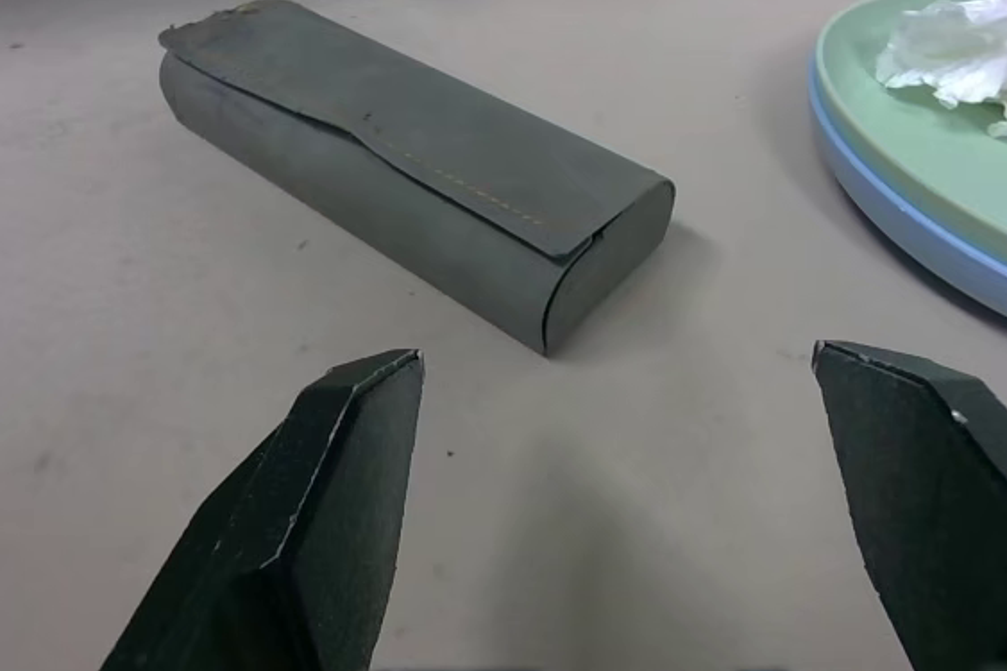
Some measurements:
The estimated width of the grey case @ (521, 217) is 0.053 metres.
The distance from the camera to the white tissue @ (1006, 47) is 0.213 metres.
